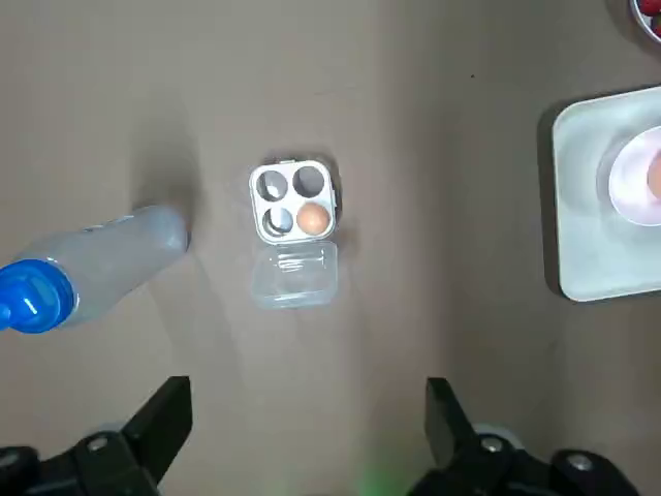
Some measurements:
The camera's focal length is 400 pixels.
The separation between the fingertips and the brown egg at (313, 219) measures thirty-five centimetres.
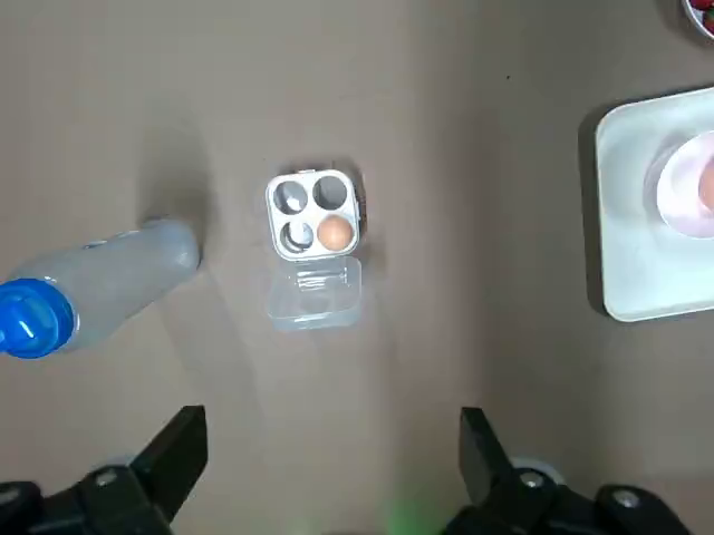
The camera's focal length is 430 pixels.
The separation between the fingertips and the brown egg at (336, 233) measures thirty-five centimetres.
